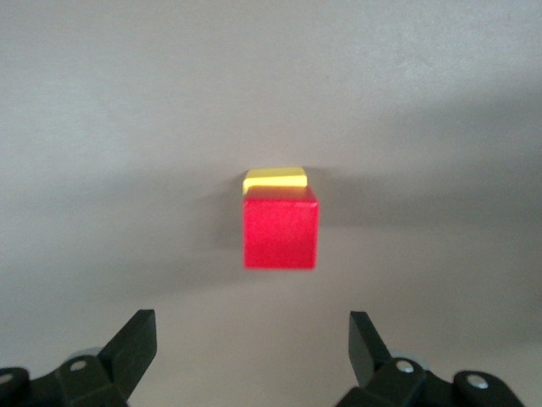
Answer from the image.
<question>Estimate the straight-line distance from the gripper tips to the red block seen at (279,214). Measure in inches.</question>
<answer>3.0</answer>
<question>need the TCP aimed at the yellow block seen at (289,175), camera frame up or down?</question>
<answer>up</answer>
<question>what's the forward distance to the yellow block seen at (289,175) from the fingertips along the gripper's pointing direction
Measure in inches.</question>
<answer>4.2</answer>
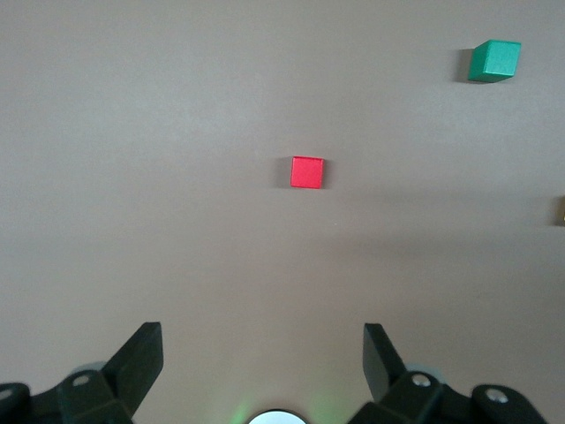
<question>Estimate the straight-line distance from the gripper tips to the red block. Measure in inches.</question>
<answer>16.8</answer>
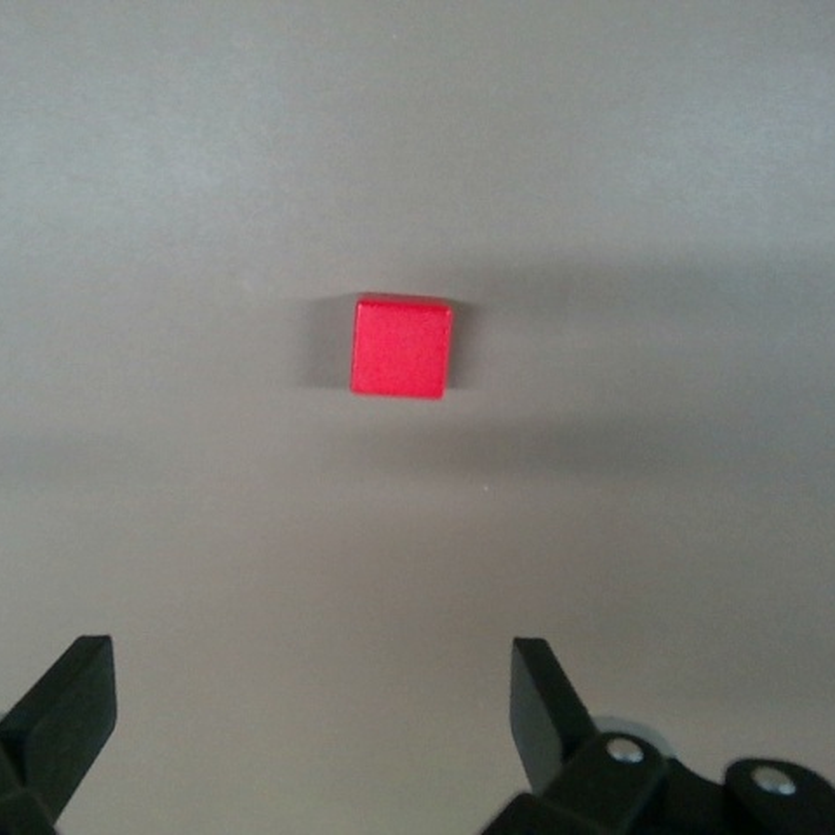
<question>Estimate the straight-line distance from the gripper tips to the red block. Measure in inches.</question>
<answer>8.7</answer>
